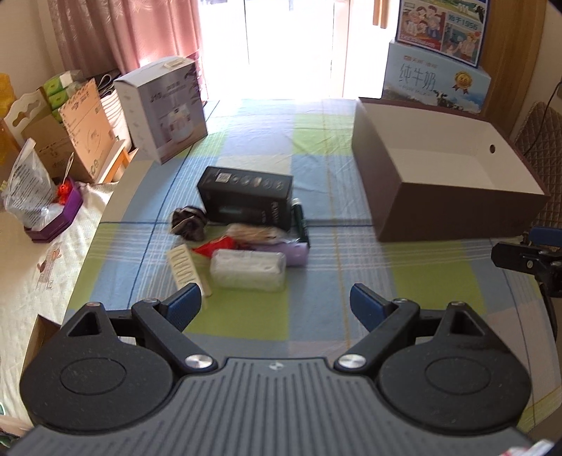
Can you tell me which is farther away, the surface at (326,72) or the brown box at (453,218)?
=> The surface at (326,72), by depth.
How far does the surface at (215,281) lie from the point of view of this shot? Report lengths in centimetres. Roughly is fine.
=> About 31 centimetres.
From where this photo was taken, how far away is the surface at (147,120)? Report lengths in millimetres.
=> 413 millimetres.
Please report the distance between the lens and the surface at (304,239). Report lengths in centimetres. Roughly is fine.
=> Roughly 37 centimetres from the viewpoint.
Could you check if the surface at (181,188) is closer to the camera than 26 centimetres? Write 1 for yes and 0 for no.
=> 0
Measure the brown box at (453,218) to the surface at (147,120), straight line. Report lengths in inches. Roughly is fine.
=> About 21 inches, straight-line.
